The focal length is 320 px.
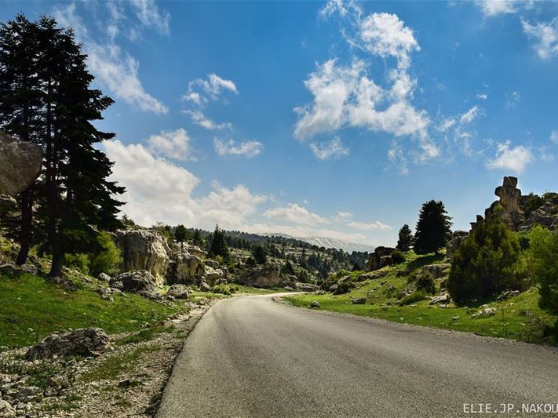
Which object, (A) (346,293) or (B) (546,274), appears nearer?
(B) (546,274)

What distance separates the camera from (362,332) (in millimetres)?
19802

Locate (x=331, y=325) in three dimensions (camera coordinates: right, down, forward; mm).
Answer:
(3893, 8702, 23602)

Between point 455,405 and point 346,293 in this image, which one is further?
point 346,293

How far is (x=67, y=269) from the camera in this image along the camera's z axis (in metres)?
36.7

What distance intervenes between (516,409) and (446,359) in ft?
16.3

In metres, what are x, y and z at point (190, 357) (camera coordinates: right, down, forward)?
(-3.77, 6.31, 13.36)

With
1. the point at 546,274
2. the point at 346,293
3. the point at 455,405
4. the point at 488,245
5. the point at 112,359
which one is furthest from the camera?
the point at 346,293

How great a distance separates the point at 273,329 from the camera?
21275mm

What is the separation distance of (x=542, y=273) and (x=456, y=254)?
67.2 ft

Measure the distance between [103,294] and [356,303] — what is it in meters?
37.1

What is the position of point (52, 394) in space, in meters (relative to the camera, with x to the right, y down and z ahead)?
(-6.37, 5.20, 8.74)

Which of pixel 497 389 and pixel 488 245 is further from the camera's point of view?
pixel 488 245

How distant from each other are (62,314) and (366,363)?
1877 centimetres

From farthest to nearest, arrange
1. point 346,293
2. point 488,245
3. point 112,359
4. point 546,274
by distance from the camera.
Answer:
point 346,293 > point 488,245 > point 546,274 > point 112,359

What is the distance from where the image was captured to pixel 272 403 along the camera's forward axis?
8.05m

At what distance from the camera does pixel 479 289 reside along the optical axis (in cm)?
3447

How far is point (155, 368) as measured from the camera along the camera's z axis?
39.4 feet

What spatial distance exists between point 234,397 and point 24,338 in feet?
40.9

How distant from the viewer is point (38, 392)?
8.70 meters

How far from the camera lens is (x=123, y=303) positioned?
2942 centimetres

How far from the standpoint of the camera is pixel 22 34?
31.7 meters

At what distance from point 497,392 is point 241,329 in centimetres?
1605
